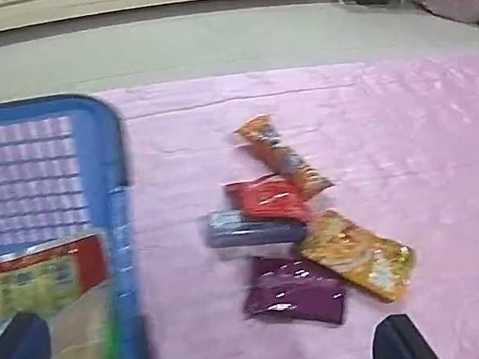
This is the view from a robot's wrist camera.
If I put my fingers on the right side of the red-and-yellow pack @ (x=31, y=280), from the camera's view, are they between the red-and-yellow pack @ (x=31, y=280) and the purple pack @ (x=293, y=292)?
yes
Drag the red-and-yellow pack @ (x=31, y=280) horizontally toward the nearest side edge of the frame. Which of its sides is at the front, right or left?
left
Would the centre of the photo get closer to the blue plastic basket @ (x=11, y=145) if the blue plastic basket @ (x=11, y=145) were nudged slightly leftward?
no
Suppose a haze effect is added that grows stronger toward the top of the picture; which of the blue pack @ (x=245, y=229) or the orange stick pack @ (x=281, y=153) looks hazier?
the orange stick pack
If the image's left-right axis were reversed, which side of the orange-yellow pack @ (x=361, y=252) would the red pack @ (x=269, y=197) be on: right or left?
right
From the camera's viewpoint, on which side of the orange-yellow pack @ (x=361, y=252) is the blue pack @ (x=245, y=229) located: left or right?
left
